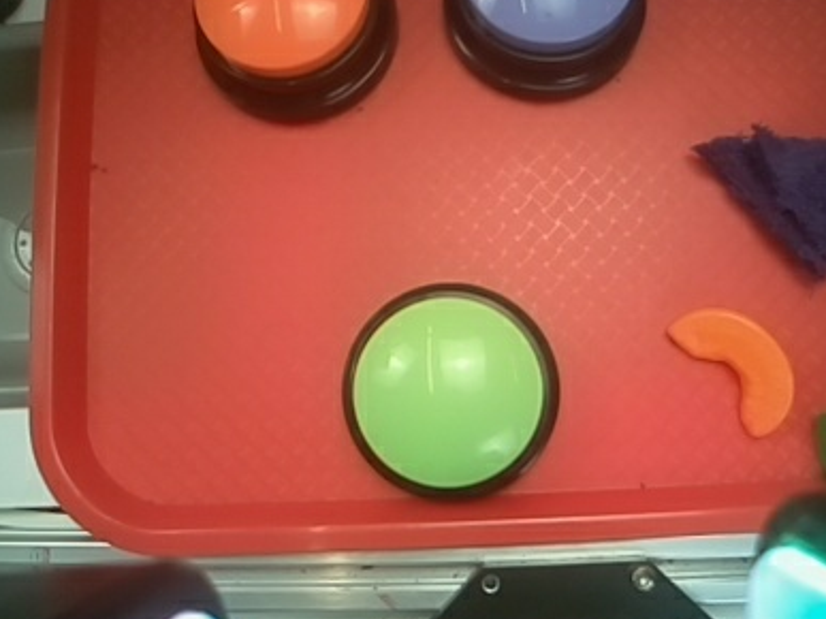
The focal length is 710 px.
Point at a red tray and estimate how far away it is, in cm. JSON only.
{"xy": [154, 410], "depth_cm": 29.3}
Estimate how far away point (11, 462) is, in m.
0.293
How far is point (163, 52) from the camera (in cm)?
30.6
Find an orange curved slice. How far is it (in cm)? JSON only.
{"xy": [743, 366], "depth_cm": 29.1}
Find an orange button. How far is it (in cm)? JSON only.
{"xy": [291, 7], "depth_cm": 27.7}
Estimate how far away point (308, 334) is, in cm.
29.7
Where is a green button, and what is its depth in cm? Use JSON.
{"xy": [451, 389], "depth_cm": 26.6}
